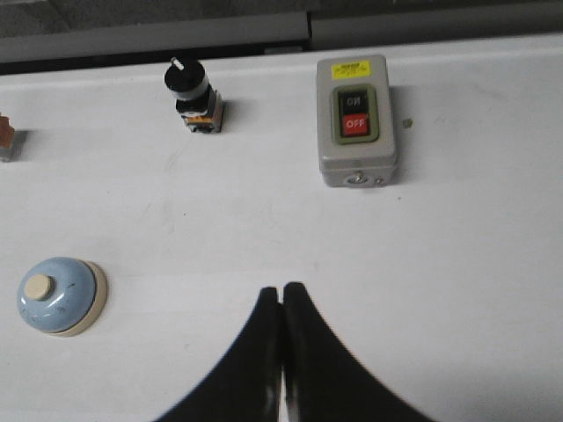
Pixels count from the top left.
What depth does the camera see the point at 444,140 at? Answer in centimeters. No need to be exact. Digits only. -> 37
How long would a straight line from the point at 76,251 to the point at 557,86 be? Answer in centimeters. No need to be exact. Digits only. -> 44
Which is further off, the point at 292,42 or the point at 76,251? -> point at 292,42
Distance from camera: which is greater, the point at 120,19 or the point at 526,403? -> point at 120,19
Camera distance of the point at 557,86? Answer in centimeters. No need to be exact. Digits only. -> 38
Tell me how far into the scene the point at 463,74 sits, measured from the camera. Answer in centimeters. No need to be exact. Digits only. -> 39
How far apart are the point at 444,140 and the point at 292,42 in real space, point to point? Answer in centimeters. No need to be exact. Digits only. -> 18
